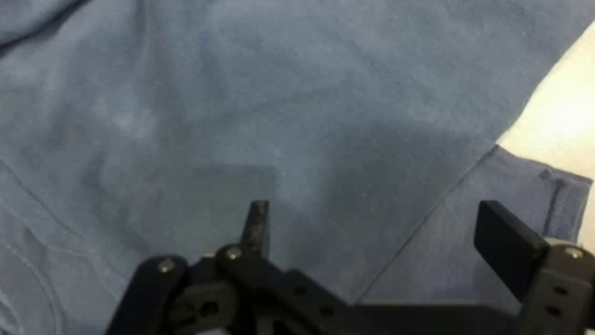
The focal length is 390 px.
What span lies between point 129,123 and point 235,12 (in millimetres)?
82

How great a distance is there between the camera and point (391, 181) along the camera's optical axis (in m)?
0.21

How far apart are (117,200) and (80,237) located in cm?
3.0

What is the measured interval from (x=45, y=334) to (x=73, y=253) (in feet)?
0.19

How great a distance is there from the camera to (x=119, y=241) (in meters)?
0.22

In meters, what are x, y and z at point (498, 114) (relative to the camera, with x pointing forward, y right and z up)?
(0.206, 0.107, 0.028)

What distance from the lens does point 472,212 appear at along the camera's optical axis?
21.4 centimetres

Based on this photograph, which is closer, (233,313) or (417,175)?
(233,313)

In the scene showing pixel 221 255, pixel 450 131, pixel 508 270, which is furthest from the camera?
pixel 450 131

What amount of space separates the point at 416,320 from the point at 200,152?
15.0cm

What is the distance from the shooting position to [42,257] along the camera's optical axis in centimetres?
22.4

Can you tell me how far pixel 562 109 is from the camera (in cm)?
20.8

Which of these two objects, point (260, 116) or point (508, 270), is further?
point (260, 116)

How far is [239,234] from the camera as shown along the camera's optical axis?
0.714ft

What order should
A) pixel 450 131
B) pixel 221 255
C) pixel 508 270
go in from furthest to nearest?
pixel 450 131, pixel 508 270, pixel 221 255

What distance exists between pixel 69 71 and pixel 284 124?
11.9 centimetres

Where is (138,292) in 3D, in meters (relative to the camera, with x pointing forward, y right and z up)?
(0.098, -0.040, -0.031)

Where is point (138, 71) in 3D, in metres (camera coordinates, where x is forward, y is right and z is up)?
(0.207, -0.085, 0.051)

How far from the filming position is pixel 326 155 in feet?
0.68

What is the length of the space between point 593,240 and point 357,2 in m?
0.19

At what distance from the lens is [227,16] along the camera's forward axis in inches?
7.85

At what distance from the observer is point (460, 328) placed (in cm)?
8.8

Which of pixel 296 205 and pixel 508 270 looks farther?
pixel 296 205
